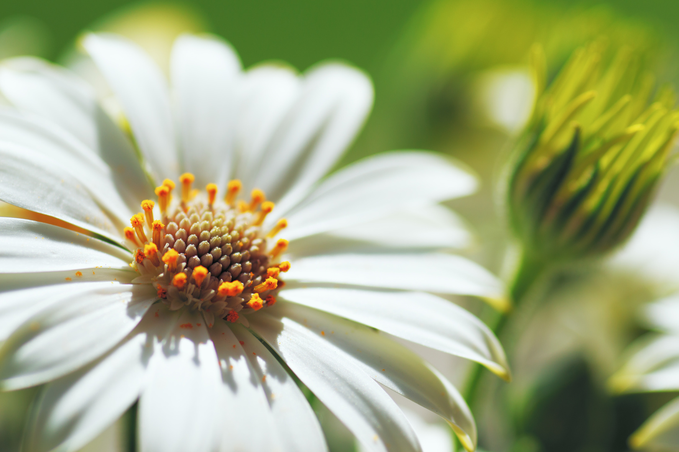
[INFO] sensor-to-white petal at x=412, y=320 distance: 6.7cm
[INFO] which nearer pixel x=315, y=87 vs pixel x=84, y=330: pixel x=84, y=330
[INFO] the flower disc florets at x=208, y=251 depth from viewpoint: 7.1cm
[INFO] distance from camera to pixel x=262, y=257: 7.4cm
